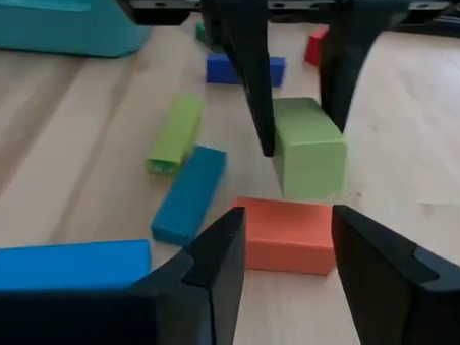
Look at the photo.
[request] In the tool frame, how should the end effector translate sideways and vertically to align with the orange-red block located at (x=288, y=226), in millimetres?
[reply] 7 mm to the right / 37 mm down
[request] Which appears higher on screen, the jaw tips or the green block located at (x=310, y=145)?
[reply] the green block located at (x=310, y=145)
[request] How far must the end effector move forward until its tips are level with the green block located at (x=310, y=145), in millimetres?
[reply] 44 mm
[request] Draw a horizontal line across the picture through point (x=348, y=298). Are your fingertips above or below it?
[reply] above
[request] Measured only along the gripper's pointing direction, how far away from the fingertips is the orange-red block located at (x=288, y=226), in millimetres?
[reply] 58 mm
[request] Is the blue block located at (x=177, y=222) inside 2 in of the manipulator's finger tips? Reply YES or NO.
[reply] NO
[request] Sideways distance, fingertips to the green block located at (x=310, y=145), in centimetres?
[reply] 1.4 cm to the right
